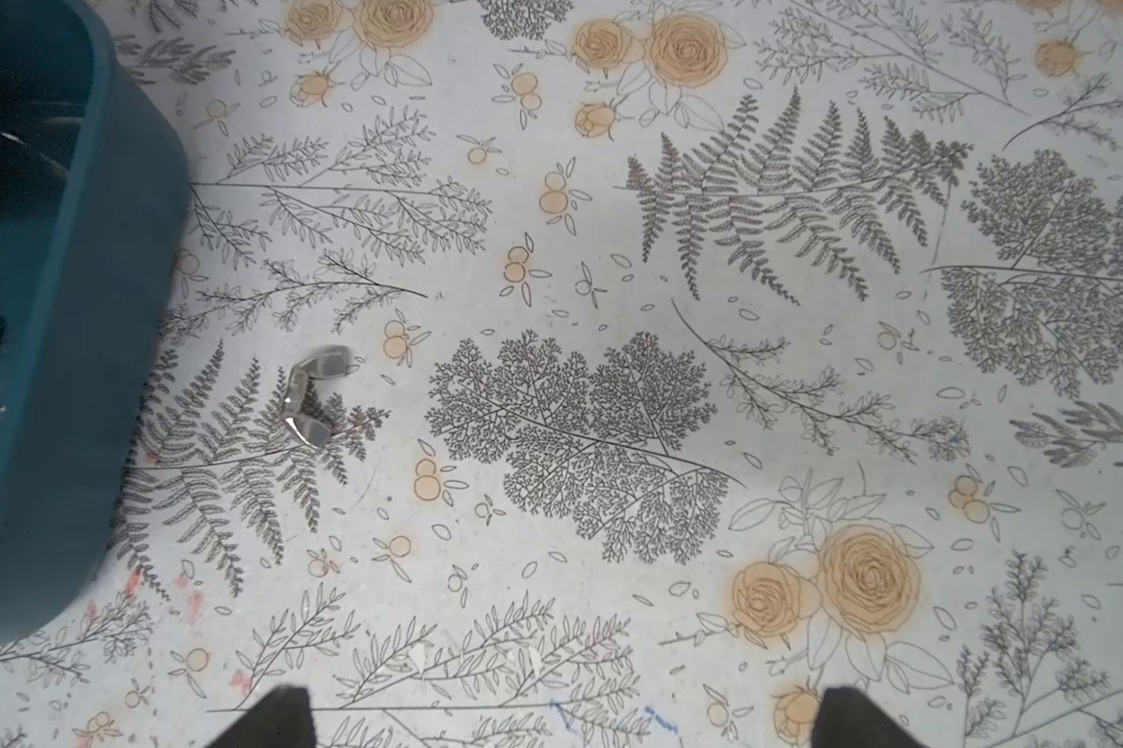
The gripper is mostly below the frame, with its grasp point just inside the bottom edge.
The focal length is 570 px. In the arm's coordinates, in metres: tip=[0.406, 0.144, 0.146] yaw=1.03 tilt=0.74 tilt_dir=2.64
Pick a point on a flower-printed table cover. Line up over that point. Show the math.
Flower-printed table cover: at (825, 236)
Spot straight below the gripper: (576, 636)
Offset right in the picture ≈ 0.109 m
Offset up in the picture ≈ 0.158 m
Picture right, in the arm's axes = (cos(yaw), sin(yaw)) = (cos(1.03), sin(1.03)) = (0.515, 0.857)
Picture up, in the arm's axes = (-sin(yaw), cos(yaw)) = (-0.857, 0.515)
Move = offset right × picture right + offset up × picture up = 0.109 × (0.515, 0.857) + 0.158 × (-0.857, 0.515) = (-0.079, 0.175) m
Target = tip + move = (0.406, 0.144) + (-0.079, 0.175) = (0.327, 0.319) m
Distance to move = √((-0.079)² + 0.175²) = 0.192 m
Lined up before the move (within 0.02 m)? 0.192 ≥ 0.02, so no
